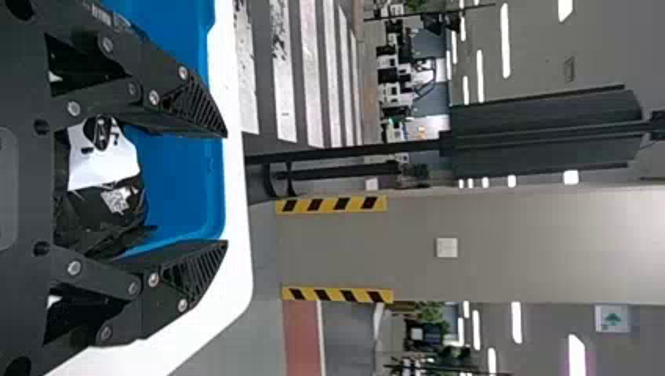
> The spot at pixel (466, 265) — depth?
A) 4.38 metres
B) 2.16 metres
B
> how far apart the spot at pixel (581, 185) and the spot at pixel (286, 270)
A) 2.02 metres
B) 1.24 metres
A
> Please report how much more distance separates the camera from the spot at pixel (430, 71) than from the spot at pixel (151, 165).
A) 10.92 metres
B) 19.26 metres
C) 33.97 metres
D) 6.19 metres
A
> Camera-to-spot at pixel (270, 104) range?
A) 7.74 metres
B) 2.47 metres
C) 3.61 metres
D) 5.29 metres
B
> distance from camera to the spot at pixel (188, 177)?
A) 0.16 metres
B) 0.04 metres
C) 0.08 metres
D) 0.30 metres
D
> If I drew a straight line from the spot at pixel (430, 71) to the spot at pixel (466, 265), how long would it be?
A) 20.77 metres
B) 41.93 metres
C) 10.29 metres
C
> Camera distance of the spot at pixel (581, 185)?
A) 3.75 metres
B) 2.13 metres
C) 1.21 metres
B
> What depth does the camera see the spot at pixel (286, 270) at?
A) 2.45 metres
B) 0.80 metres
C) 1.68 metres
D) 1.16 metres
A
